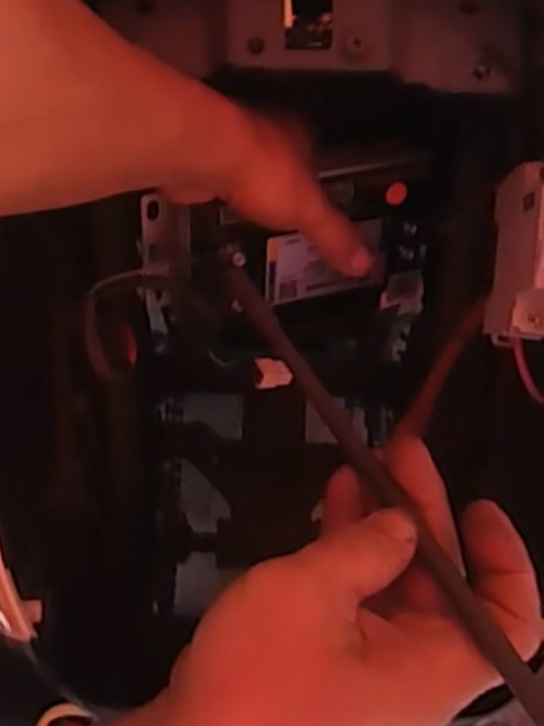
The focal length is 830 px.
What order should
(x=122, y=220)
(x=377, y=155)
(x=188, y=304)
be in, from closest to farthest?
1. (x=188, y=304)
2. (x=377, y=155)
3. (x=122, y=220)

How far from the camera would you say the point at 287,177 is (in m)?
0.38

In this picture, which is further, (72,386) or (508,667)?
(72,386)

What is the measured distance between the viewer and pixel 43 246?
53.4cm

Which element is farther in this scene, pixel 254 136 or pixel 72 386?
pixel 72 386

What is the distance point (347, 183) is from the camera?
0.43m

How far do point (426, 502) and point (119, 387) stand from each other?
1.431 ft

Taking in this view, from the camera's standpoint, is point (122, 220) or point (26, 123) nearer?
point (26, 123)

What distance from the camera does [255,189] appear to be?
0.37m

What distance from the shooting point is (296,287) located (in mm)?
444

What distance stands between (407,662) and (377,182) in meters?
0.26

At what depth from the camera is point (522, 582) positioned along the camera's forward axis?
28.6 cm

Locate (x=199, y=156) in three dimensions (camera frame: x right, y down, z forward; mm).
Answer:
(-30, -85, 332)

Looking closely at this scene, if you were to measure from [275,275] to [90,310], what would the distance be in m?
0.10

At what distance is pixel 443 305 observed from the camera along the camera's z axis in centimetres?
53.7

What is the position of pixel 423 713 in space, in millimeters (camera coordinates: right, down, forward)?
(44, 102, 263)

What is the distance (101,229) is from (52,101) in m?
0.30

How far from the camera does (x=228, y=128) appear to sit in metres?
0.34

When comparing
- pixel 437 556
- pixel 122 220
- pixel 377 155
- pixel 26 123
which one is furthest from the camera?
pixel 122 220

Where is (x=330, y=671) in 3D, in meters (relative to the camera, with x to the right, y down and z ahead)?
(0.017, 0.089, 0.256)

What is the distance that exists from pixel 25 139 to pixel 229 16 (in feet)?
0.41

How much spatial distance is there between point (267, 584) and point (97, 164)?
0.484 feet

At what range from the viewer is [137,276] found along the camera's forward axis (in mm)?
414
